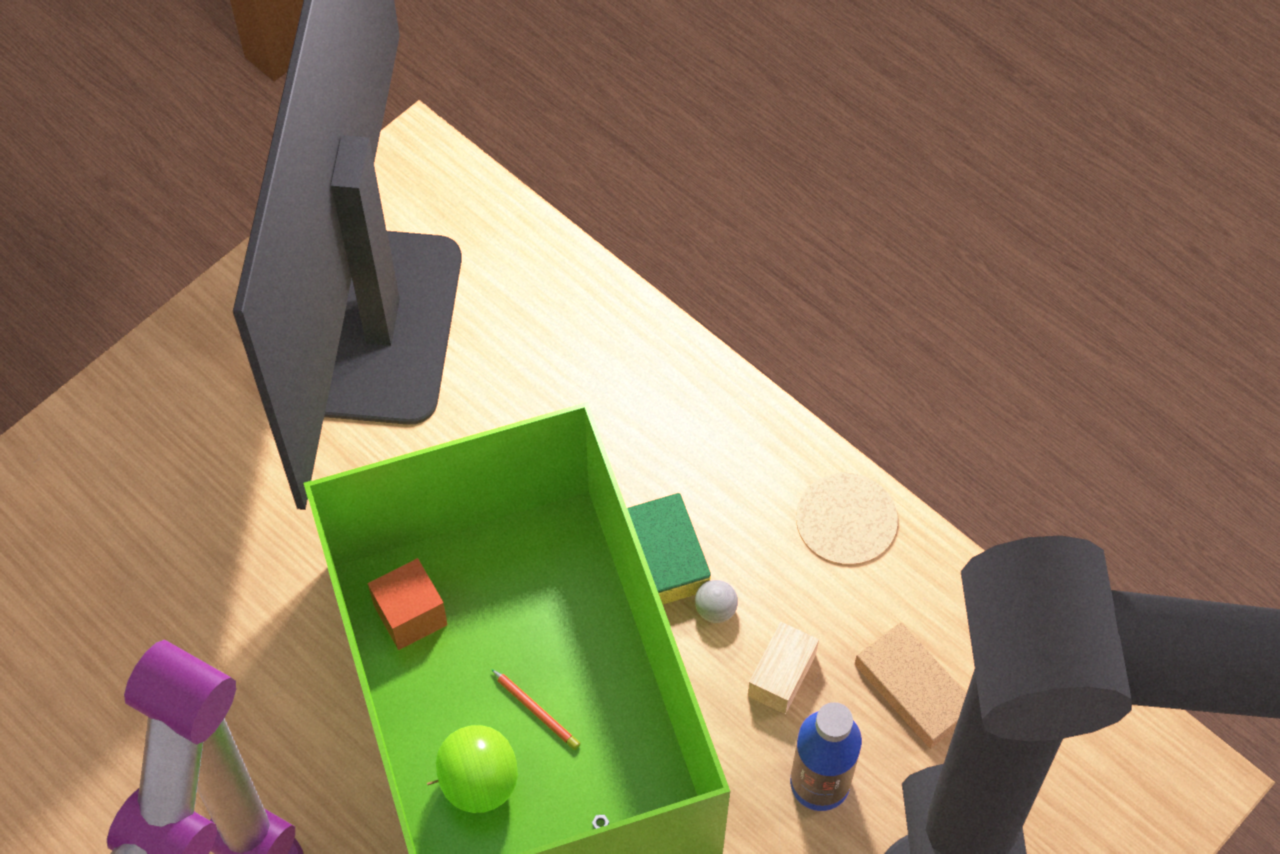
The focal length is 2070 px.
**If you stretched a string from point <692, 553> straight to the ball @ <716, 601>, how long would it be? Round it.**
5cm

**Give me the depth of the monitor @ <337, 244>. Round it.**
188cm

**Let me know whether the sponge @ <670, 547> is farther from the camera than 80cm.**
yep

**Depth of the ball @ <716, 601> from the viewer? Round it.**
189cm

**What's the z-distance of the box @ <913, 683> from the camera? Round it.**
187cm

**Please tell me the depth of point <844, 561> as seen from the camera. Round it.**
195cm

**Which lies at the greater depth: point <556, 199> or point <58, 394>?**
point <556, 199>

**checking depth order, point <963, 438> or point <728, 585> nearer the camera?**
point <728, 585>

